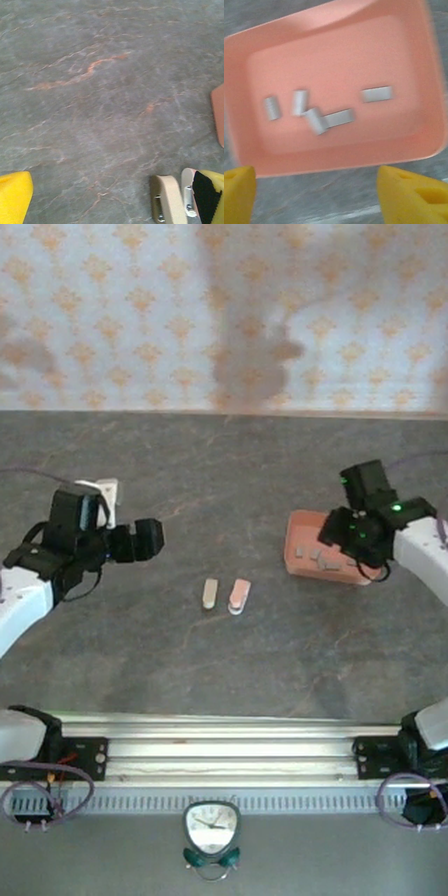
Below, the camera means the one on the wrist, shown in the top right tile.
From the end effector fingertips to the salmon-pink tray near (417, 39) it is 13.9 cm.
